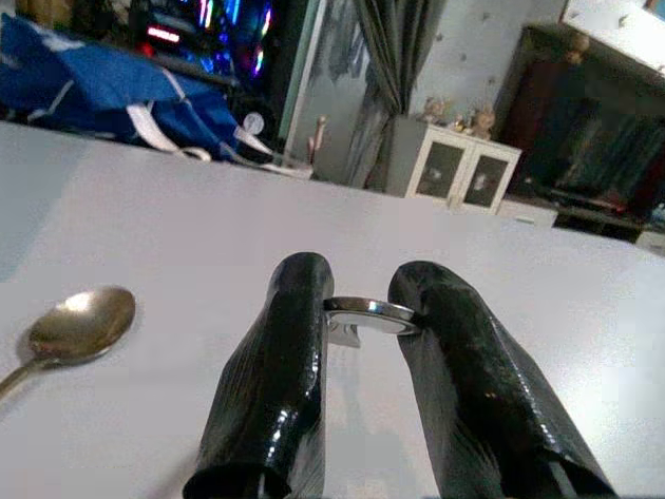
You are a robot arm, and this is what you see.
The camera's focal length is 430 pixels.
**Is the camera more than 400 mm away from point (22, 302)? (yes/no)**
no

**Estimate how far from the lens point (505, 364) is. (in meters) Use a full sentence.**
The z-distance from the camera to point (505, 364) is 0.065 m.

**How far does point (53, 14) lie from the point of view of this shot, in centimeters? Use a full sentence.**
Point (53, 14) is at a depth of 90.5 cm.

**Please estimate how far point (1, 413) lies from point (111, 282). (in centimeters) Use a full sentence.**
Point (111, 282) lies at a distance from point (1, 413) of about 11.5 cm.

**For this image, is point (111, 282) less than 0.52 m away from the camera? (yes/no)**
yes

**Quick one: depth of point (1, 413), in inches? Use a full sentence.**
The camera is separated from point (1, 413) by 6.6 in.

